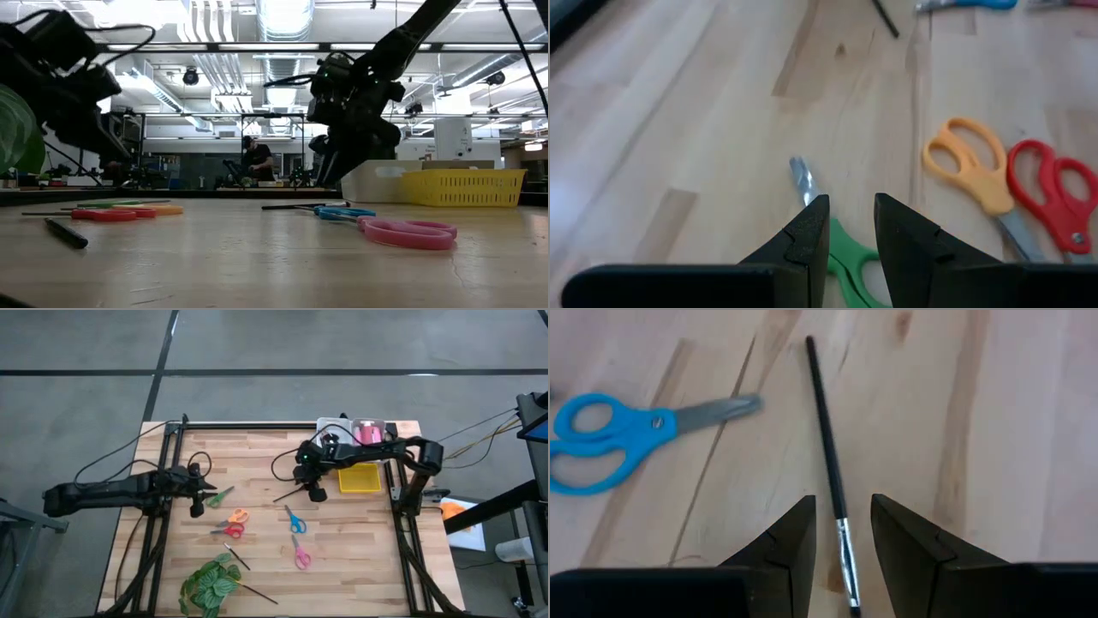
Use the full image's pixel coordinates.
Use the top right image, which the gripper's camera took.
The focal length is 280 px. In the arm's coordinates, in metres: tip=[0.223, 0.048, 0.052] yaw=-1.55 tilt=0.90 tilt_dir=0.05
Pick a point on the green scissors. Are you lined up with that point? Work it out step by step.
Green scissors: at (849, 256)
Where the gripper would land, going straight down: (848, 245)
Gap right in the image ≈ 0.001 m
Gap up in the image ≈ -0.006 m
Image right, in the arm's axes = (cos(yaw), sin(yaw)) = (cos(-1.55), sin(-1.55)) = (0.021, -1.000)
Image up, in the arm's axes = (-sin(yaw), cos(yaw)) = (1.000, 0.021)
Move = gap right · image right + gap up · image up = 0.001 · (0.021, -1.000) + (-0.006) · (1.000, 0.021) = (-0.006, -0.001) m
Goal = tip + move = (0.223, 0.048) + (-0.006, -0.001) = (0.217, 0.047) m
Distance to move = √((-0.006)² + (-0.001)²) = 0.006 m
Lined up (within 0.02 m)? 0.006 < 0.02, so yes
